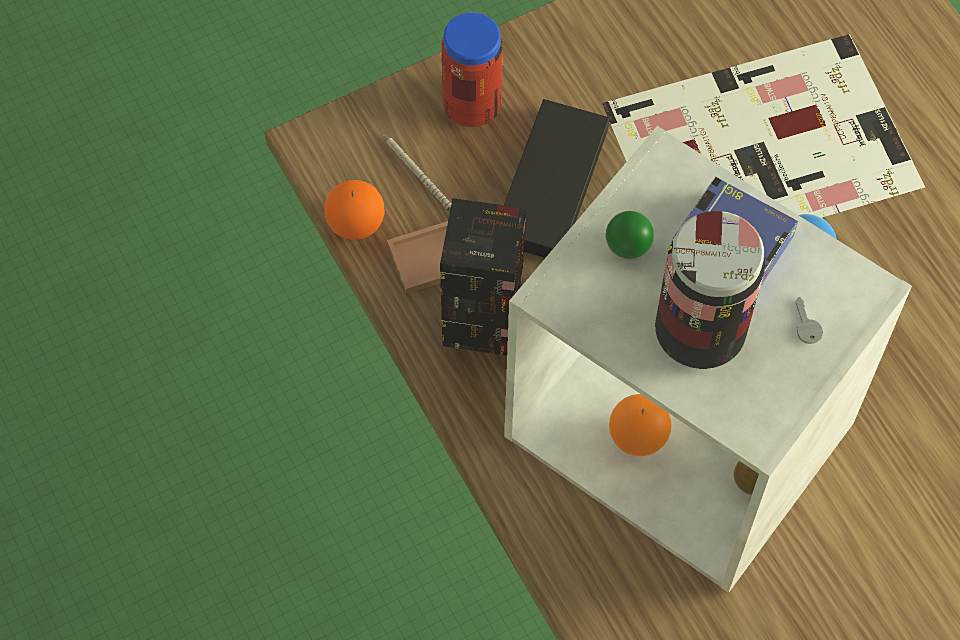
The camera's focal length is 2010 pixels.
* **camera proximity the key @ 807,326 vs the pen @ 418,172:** the key
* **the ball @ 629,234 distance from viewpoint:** 1.76 m
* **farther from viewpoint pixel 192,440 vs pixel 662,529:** pixel 192,440
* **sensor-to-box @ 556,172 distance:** 2.16 m
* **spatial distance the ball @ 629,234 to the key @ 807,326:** 0.18 m
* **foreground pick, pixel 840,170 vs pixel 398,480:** pixel 840,170
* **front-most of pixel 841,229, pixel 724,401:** pixel 724,401
